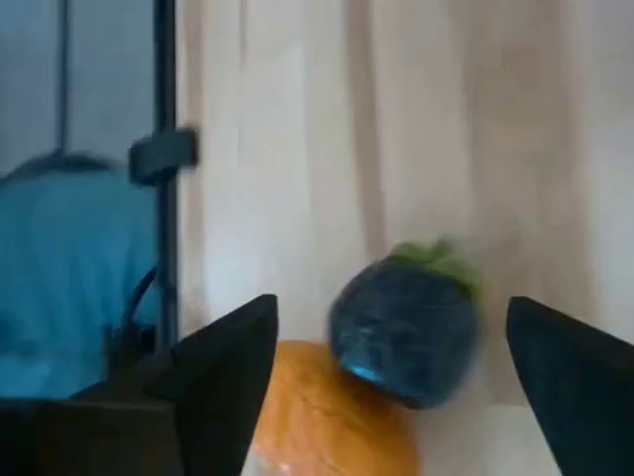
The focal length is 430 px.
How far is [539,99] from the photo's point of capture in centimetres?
17.9

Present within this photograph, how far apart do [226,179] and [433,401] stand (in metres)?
0.175

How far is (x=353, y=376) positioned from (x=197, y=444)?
11.1 centimetres

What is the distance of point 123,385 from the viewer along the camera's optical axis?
0.065 m

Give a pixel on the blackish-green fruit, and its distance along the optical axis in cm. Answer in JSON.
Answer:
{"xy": [402, 329], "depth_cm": 14.6}

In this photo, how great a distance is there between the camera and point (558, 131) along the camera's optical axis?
0.574 ft

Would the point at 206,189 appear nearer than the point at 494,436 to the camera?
No

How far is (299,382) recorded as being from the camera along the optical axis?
170mm

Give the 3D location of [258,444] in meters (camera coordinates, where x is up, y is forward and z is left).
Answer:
(-0.084, 0.176, 0.023)

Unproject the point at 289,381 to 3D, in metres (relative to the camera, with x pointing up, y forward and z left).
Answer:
(-0.057, 0.172, 0.010)

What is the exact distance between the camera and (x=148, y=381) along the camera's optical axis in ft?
0.214

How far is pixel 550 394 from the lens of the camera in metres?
0.083

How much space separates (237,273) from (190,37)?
15.8cm

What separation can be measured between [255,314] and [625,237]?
150 millimetres

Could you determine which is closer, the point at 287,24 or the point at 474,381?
the point at 474,381

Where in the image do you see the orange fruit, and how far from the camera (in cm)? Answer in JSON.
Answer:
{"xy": [325, 423], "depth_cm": 16.2}

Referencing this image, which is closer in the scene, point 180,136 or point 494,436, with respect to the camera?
point 494,436

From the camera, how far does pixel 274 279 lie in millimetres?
241

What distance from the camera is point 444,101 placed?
0.201 m
